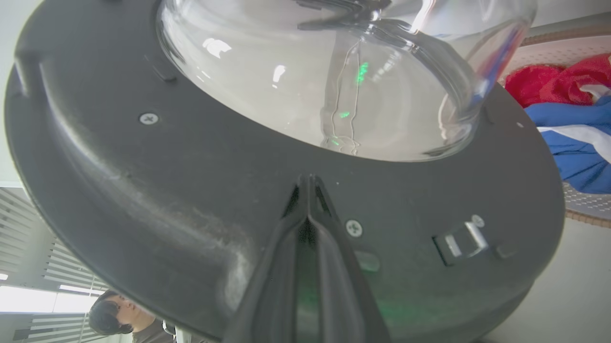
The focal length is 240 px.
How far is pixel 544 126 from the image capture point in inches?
13.24

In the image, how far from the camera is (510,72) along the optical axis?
429 millimetres

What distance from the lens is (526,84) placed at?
0.40 m

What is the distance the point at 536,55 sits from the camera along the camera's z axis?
0.36 metres

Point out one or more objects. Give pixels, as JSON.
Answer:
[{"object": "glass bowl", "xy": [310, 71]}, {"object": "person", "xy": [115, 316]}]

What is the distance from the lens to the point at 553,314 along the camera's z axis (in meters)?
0.41

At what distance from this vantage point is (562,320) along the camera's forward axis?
15.68 inches

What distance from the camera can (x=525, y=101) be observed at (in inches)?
15.70
